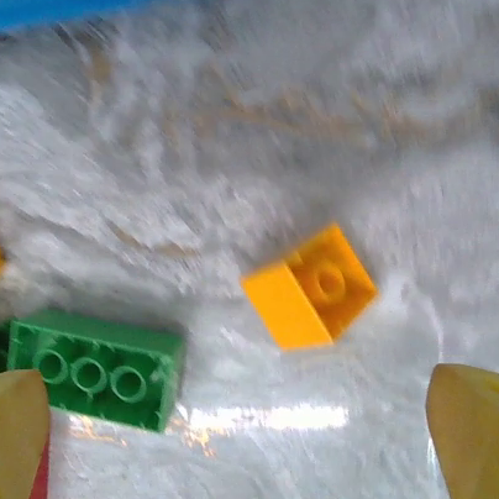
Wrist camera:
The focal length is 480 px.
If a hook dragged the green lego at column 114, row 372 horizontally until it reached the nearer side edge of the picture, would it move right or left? left
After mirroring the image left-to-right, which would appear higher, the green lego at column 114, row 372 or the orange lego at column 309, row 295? the orange lego
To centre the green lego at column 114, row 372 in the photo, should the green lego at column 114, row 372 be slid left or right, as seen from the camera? right
